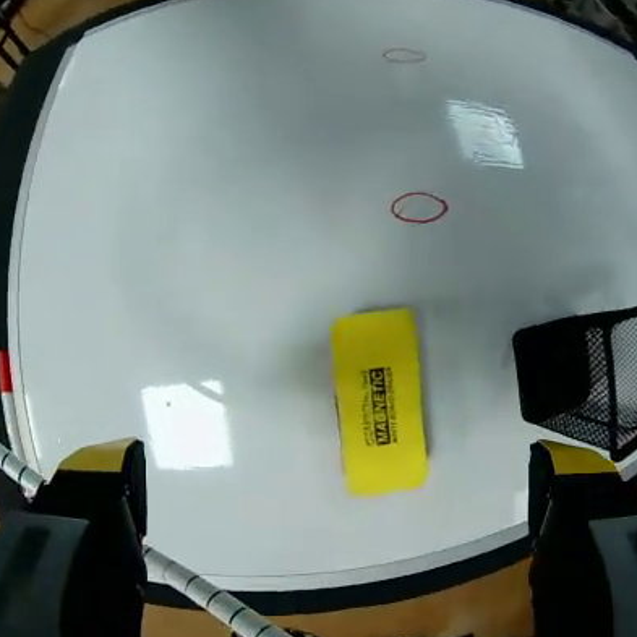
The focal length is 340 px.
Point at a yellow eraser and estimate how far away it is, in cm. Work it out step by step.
Location: (373, 344)
Opposite edges: (338, 406), (420, 399)
Apparent span = √((420 - 338)² + (406 - 399)²) = 82 px
True span ≈ 4.8 cm
Distance = focal length × true span / apparent span = 340 × 4.8 / 82 = 19.9 cm
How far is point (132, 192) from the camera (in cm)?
21.9
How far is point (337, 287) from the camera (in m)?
0.220
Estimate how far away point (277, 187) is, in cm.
22.6
